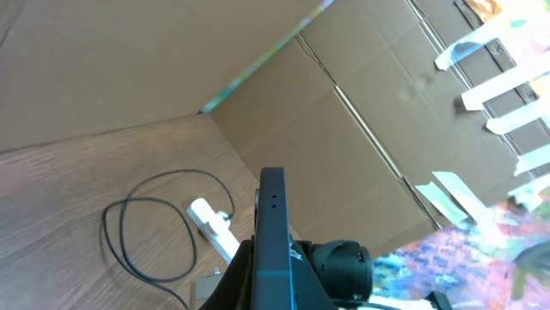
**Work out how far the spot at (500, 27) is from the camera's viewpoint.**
75.2 cm.

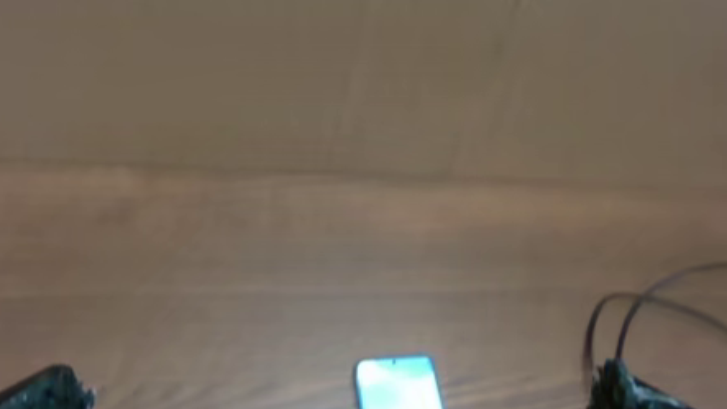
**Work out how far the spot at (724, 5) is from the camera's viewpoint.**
52.7 cm.

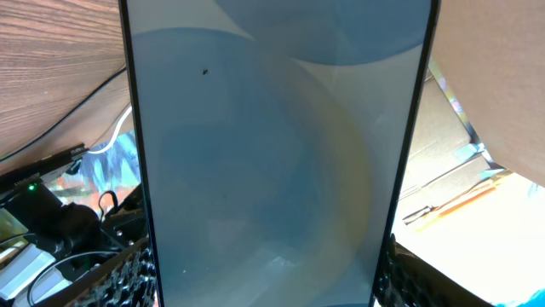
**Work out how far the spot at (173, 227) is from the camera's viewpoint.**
8.2 cm.

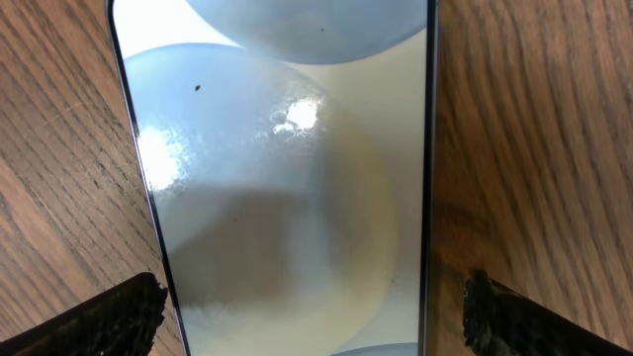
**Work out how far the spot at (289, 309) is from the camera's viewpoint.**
9.5 cm.

